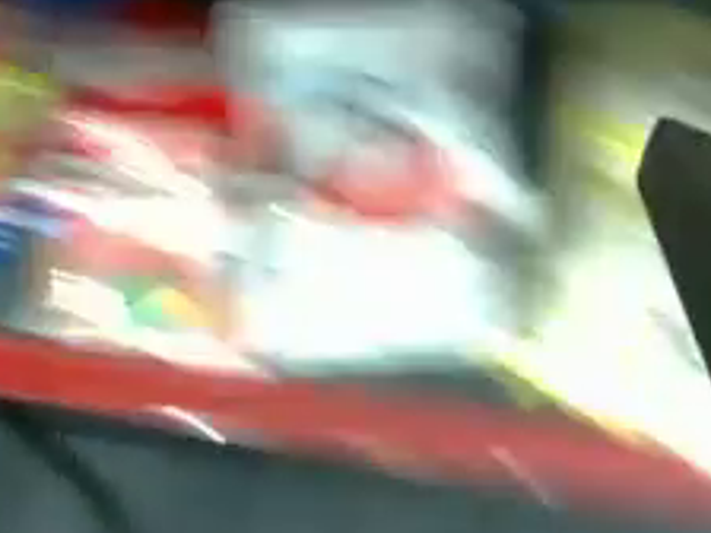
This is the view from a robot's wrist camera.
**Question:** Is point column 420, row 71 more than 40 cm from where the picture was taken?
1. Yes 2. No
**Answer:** 1.

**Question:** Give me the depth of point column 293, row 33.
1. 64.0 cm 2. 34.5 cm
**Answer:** 1.

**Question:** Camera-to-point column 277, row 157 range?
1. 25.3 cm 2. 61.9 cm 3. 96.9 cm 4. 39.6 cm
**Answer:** 2.

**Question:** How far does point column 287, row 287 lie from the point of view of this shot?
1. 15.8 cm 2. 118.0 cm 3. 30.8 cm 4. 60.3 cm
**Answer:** 4.

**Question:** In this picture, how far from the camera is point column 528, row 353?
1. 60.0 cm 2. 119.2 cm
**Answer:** 1.

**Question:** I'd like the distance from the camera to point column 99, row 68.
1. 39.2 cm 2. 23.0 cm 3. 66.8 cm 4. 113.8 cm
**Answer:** 3.

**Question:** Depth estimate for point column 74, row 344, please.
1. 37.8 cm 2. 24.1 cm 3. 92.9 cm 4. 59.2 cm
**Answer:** 4.

